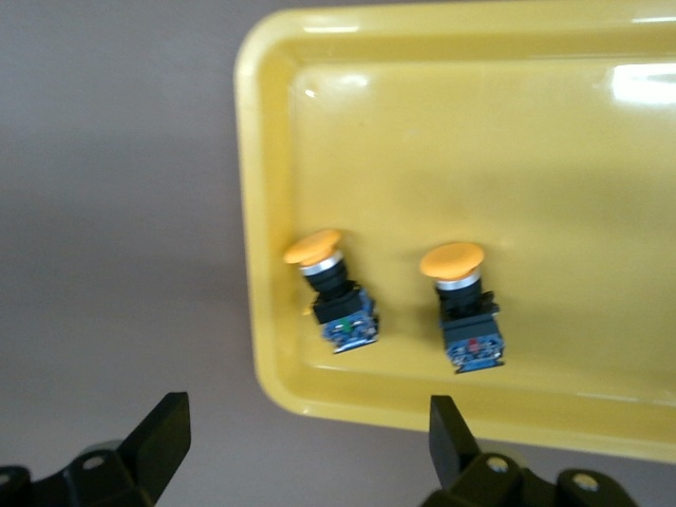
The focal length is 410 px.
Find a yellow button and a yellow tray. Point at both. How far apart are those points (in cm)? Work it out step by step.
Yellow button: pixel (454, 261), depth ≈ 24.6 cm
Yellow tray: pixel (508, 127), depth ≈ 24.4 cm
Gap across the image ≈ 8.7 cm
Depth gap = 24.6 − 24.4 = 0.2 cm
Total distance = √(gap across the image² + depth gap²) = √(8.7² + 0.2²) = 8.7 cm
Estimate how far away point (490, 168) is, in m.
0.254
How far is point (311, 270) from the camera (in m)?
0.263
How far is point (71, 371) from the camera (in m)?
0.374
